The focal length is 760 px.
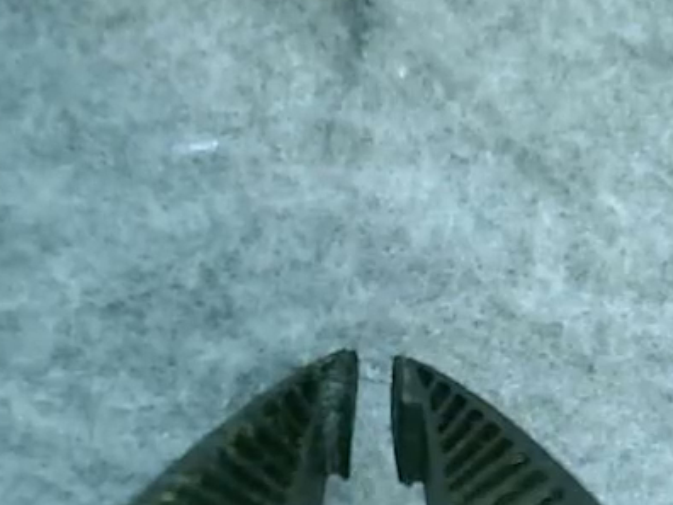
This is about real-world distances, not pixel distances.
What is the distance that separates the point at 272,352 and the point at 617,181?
0.069 m

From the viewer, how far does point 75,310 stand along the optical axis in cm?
13.4

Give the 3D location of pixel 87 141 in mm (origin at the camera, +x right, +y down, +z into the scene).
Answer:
(-42, -19, 137)

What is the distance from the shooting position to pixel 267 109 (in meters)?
0.137

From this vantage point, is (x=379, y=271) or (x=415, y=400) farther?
(x=379, y=271)

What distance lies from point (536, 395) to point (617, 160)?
45mm

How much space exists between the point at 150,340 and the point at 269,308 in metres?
0.020

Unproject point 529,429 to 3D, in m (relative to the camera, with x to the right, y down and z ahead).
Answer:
(0.033, 0.031, 0.131)

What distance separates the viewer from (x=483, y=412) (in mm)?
107

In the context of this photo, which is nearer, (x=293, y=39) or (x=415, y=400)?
(x=415, y=400)

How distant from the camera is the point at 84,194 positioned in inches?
5.36

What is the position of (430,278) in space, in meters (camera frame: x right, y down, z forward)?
(0.016, 0.004, 0.133)

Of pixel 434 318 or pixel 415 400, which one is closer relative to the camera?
pixel 415 400

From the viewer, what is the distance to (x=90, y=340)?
0.437ft

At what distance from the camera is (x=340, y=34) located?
0.454 feet

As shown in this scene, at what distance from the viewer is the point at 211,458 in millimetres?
99

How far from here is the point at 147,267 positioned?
0.441 ft

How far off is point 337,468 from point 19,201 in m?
0.070

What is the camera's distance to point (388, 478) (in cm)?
13.0

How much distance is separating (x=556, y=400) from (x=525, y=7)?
72 millimetres

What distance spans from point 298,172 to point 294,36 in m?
0.025
